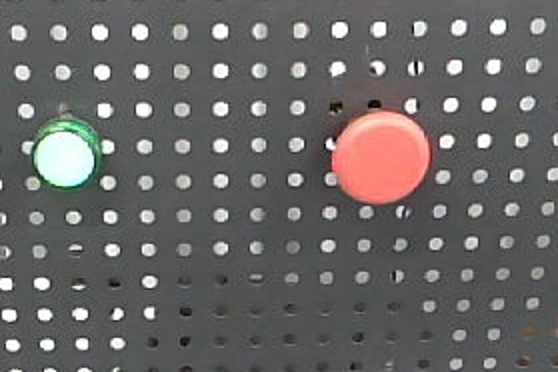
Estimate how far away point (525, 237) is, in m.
0.43
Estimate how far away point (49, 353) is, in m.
0.45
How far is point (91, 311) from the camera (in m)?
0.44
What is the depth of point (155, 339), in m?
0.45
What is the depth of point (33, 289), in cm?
43.4
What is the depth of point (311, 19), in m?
0.39
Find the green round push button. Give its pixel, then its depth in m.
(67, 153), 0.394 m
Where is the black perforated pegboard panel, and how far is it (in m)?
(23, 239), 0.423 m
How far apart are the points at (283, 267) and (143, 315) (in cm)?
6.7
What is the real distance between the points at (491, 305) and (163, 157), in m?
0.16
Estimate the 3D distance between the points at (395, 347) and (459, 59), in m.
0.13
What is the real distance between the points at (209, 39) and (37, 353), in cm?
16.3
